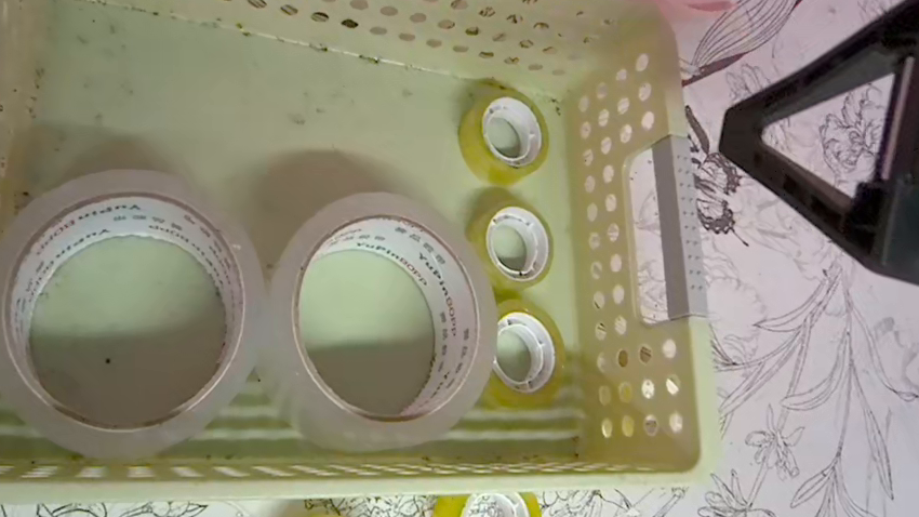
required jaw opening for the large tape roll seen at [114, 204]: 9.5 centimetres
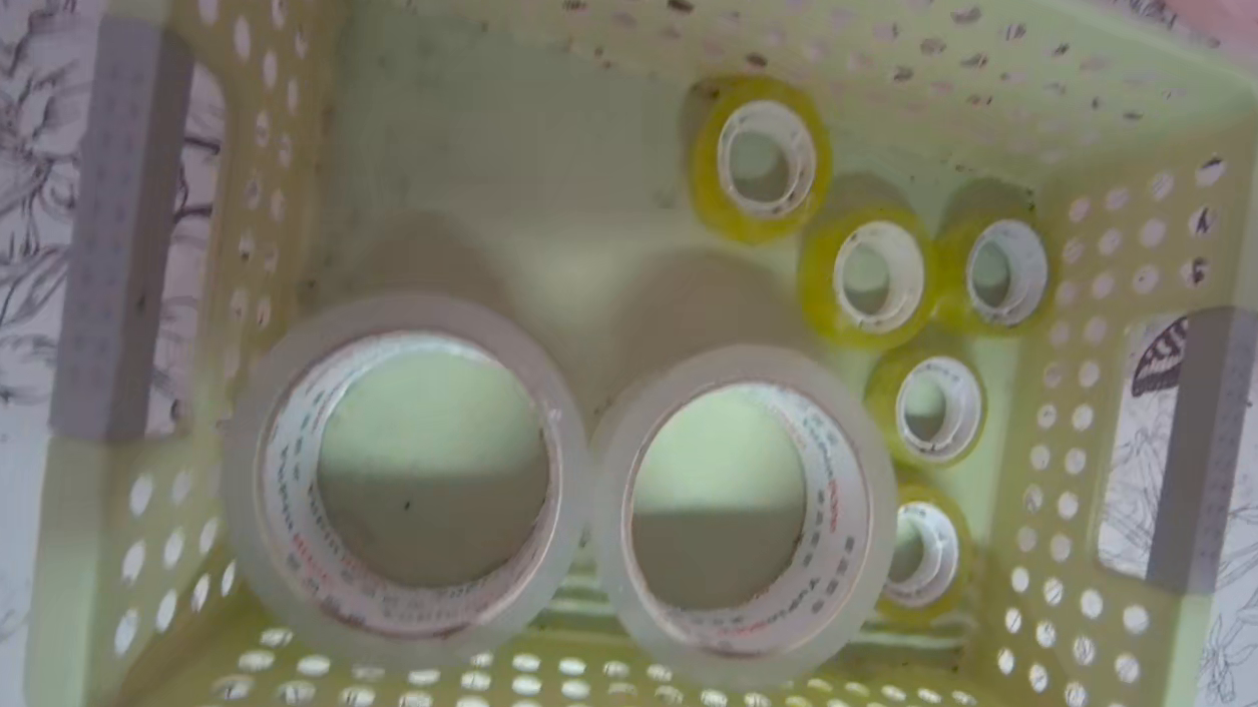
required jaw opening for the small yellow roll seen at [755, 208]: 4.8 centimetres
